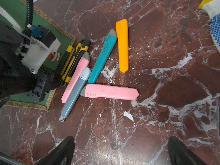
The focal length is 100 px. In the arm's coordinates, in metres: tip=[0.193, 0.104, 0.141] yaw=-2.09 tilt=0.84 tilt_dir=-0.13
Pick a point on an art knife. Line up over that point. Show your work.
Art knife: at (68, 50)
Spot straight below the gripper: (146, 126)
Gap right in the image ~ -0.224 m
Gap up in the image ~ 0.204 m
Image right, in the arm's axes = (cos(yaw), sin(yaw)) = (cos(-2.09), sin(-2.09)) = (-0.496, -0.868)
Image up, in the arm's axes = (-sin(yaw), cos(yaw)) = (0.868, -0.496)
Move = gap right * image right + gap up * image up = -0.224 * (-0.496, -0.868) + 0.204 * (0.868, -0.496) = (0.288, 0.093) m
Goal = tip + move = (0.193, 0.104) + (0.288, 0.093) = (0.481, 0.197) m
Distance to move = sqrt(0.288**2 + 0.093**2) = 0.303 m
Already lined up (within 0.02 m)? 0.303 >= 0.02, so no
